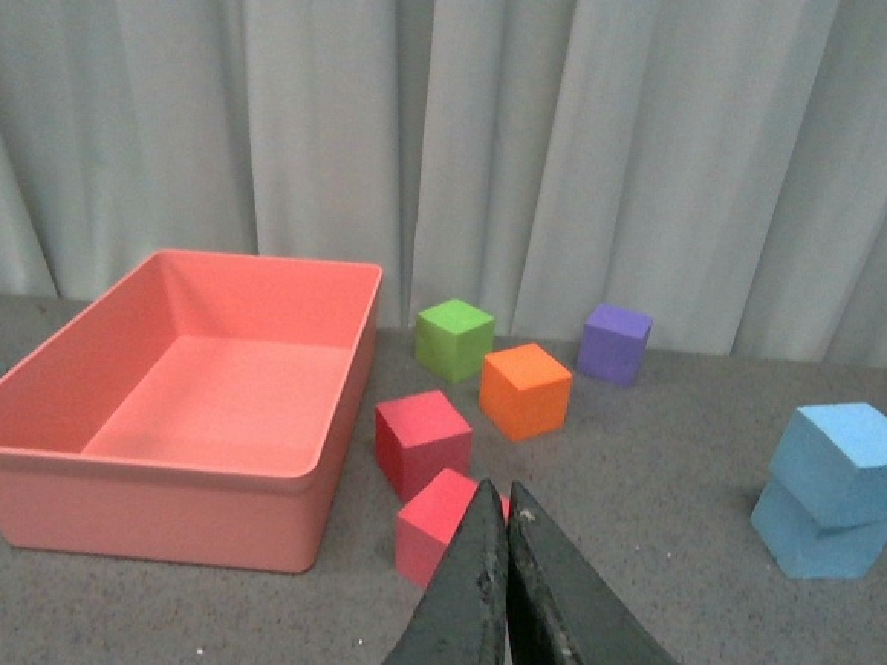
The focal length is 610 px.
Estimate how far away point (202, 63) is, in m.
0.610
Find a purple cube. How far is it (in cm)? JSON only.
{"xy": [615, 332], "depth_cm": 63.8}
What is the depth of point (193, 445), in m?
0.535
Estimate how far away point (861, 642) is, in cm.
40.4
